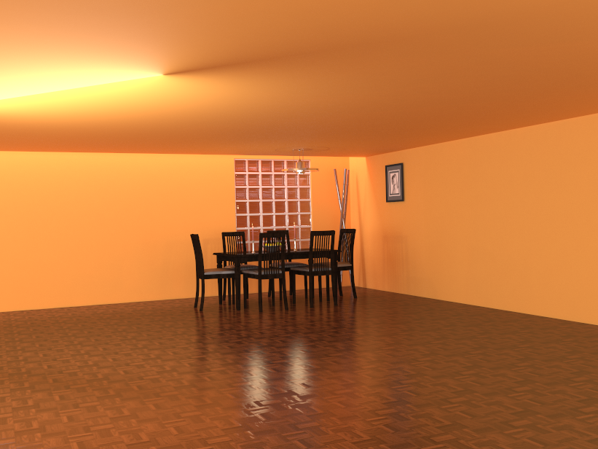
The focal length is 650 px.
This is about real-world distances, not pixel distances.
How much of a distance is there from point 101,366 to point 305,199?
188 inches

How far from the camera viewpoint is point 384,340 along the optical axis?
16.1ft

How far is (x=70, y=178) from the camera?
7.27 m

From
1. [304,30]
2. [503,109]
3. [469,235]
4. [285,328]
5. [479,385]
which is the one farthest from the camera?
[469,235]

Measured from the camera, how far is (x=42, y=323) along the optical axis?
6079 millimetres

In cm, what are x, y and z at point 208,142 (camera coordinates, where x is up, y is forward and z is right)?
(82, 640, -90)

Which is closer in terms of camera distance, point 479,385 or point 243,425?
point 243,425

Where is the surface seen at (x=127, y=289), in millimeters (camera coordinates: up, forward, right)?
(-760, 7544, -2027)

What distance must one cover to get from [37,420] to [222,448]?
1026 mm

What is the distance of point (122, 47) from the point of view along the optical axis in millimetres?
2855

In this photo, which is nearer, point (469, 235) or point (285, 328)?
point (285, 328)

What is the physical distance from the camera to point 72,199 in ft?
23.9

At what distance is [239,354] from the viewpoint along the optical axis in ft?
14.6

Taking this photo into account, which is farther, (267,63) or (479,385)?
(479,385)

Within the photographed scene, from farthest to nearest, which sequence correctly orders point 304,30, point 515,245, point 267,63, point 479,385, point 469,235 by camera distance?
point 469,235 → point 515,245 → point 479,385 → point 267,63 → point 304,30

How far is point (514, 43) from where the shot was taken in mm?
3040

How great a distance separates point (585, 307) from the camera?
17.9 ft

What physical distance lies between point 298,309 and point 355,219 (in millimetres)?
2429

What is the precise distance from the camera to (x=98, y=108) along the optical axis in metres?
4.33

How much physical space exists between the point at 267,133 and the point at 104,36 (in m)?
3.25

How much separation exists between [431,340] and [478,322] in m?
0.93

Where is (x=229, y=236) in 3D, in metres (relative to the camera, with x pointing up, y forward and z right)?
(-0.14, 7.59, -0.82)

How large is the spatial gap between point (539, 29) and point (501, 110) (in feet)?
7.31
